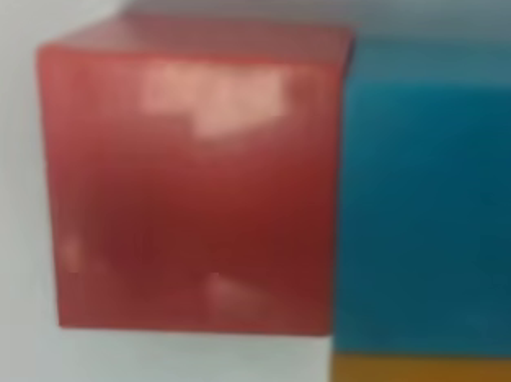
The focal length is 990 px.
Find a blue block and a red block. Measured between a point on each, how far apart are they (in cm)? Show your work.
Blue block: pixel (485, 152), depth ~ 12.9 cm
Red block: pixel (191, 128), depth ~ 13.0 cm
Difference in the image plane ~ 3.8 cm
Depth difference = 13.0 - 12.9 = 0.1 cm
Total distance = sqrt(difference in the image plane**2 + depth difference**2) = sqrt(3.8**2 + 0.1**2) = 3.8 cm
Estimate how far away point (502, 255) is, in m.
0.134
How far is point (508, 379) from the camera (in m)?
0.141
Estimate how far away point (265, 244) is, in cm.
13.6
